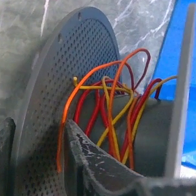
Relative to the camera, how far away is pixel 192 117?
31.2cm

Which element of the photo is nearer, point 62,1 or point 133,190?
point 133,190

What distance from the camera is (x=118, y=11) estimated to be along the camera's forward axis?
0.27 m

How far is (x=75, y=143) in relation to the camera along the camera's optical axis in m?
0.11

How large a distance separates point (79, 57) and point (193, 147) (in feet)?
0.55

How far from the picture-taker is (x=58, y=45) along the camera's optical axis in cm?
17.2

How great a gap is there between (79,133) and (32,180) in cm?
5.6

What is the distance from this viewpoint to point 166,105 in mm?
198

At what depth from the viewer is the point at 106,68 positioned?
0.781 ft

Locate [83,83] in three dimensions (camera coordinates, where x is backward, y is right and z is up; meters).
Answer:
(-0.203, -0.011, 0.010)

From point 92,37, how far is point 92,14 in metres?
0.02

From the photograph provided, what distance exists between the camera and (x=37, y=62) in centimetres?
16.0

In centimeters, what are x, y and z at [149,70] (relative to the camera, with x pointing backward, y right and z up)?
(-34.8, 6.0, 3.3)

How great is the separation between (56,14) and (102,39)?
4.4 centimetres

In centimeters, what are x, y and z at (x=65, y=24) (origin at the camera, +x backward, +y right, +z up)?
(-17.8, -2.1, 4.7)

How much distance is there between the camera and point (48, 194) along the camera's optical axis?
0.17m

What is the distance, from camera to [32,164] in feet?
0.52

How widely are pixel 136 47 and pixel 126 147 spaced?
0.16 metres

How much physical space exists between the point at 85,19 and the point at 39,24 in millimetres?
33
